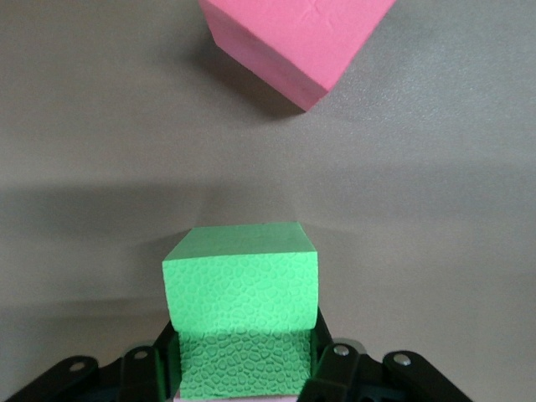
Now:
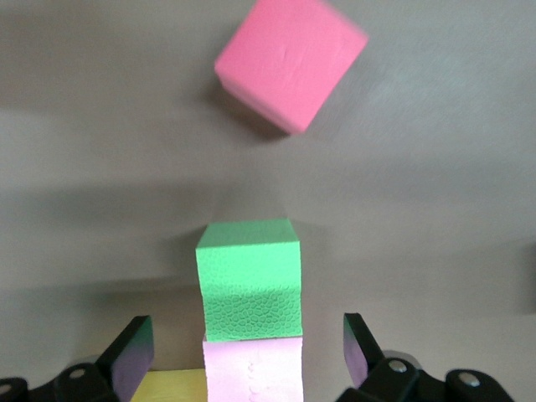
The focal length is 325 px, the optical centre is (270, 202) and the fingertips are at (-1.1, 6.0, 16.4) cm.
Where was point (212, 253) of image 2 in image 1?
[186, 267]
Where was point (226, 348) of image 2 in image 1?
out of view
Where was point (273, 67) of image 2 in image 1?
out of view
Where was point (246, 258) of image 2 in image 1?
[238, 277]
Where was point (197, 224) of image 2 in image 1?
[176, 229]
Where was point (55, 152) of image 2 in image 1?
out of view
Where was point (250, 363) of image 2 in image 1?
out of view
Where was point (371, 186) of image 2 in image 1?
[410, 184]
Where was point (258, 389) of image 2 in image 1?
out of view
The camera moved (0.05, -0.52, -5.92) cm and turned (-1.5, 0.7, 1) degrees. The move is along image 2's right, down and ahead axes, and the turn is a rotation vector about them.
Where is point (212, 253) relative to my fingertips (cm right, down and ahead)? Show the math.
In image 1: (186, 267)
Lens distortion: small
With the camera's turn undone = (186, 267) rotated by (1.5, -0.7, -1) degrees = (183, 260)
Shift in x = 183 − 212 = -29 px
Pixels from centre = 183 − 270 = -87 px
Depth = (focal length × move right − pixels from centre × move ahead) / shift = (325 × 0.05 − (-87) × (-5.92)) / (-29) = (16.25 − 515.04) / (-29) = -498.79 / (-29) = 17.2 cm
Right of the camera = (x − centre x) × depth / focal length = (212 − 270) × 17.2 / 325 = -3.1 cm
Down from the camera = (y − centre y) × depth / focal length = (253 − 202) × 17.2 / 325 = 2.7 cm
Offset = (right, down, depth) − fingertips = (-3.1, 2.7, 17.2) − (-1.1, 6.0, 16.4) = (-2.0, -3.3, 0.8) cm
Between the fingers? no
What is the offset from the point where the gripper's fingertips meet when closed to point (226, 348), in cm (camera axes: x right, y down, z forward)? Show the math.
In image 1: out of view, so can't triangulate
Depth by eye ≈ 19.6 cm
Right of the camera = (x − centre x) × depth / focal length = (226 − 270) × 19.6 / 325 = -2.7 cm
Down from the camera = (y − centre y) × depth / focal length = (348 − 202) × 19.6 / 325 = 8.8 cm
Offset = (right, down, depth) − fingertips = (-2.7, 8.8, 19.6) − (-1.1, 6.0, 16.4) = (-1.6, 2.8, 3.2) cm
Between the fingers? no
